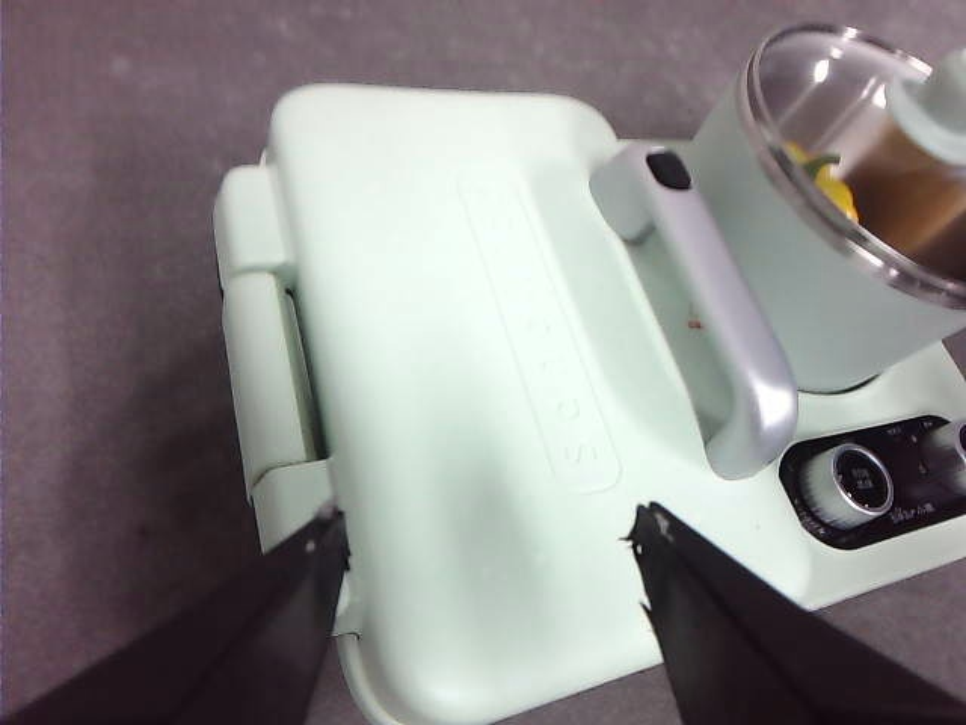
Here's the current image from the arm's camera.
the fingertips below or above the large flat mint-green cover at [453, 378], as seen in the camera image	Below.
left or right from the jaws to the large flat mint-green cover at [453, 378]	Left.
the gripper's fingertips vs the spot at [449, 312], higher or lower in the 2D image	Lower.
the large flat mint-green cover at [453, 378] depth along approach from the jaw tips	11.1 centimetres.
